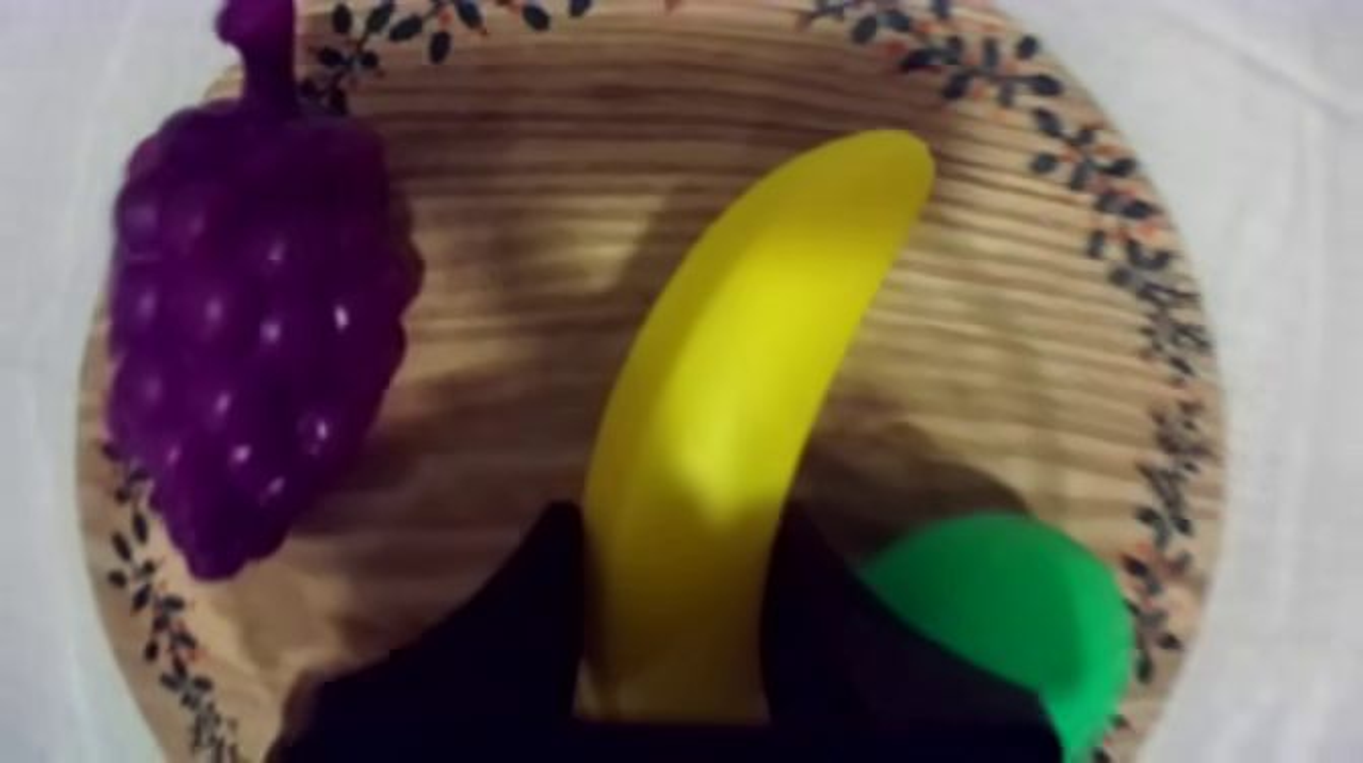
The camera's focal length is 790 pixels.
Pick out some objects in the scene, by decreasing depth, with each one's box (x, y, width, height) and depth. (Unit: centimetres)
1. round wooden plate: [79, 0, 1142, 761]; 17.1 cm
2. green toy fruit: [858, 513, 276, 248]; 13.2 cm
3. purple toy grapes: [107, 0, 313, 580]; 12.0 cm

